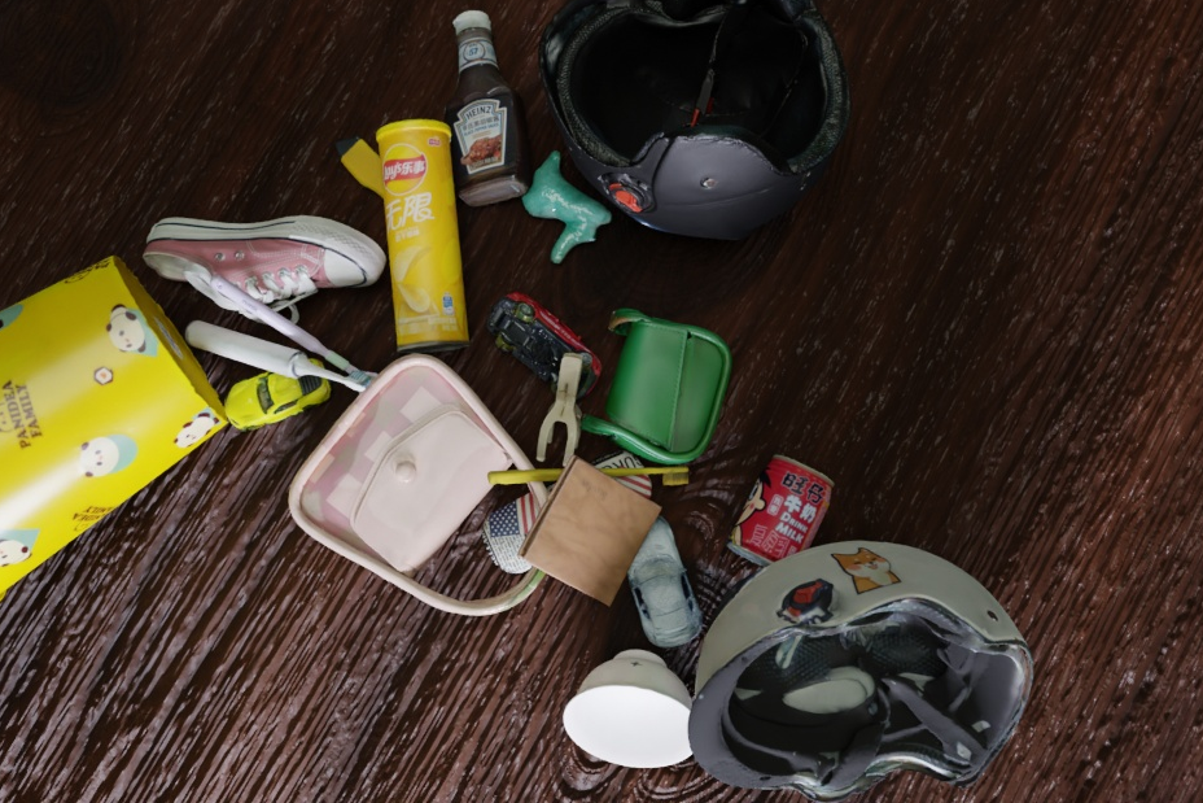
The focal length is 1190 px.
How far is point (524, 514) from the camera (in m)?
1.067
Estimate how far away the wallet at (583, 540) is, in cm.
103.5
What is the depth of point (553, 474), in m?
1.044
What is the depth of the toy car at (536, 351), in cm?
111.6
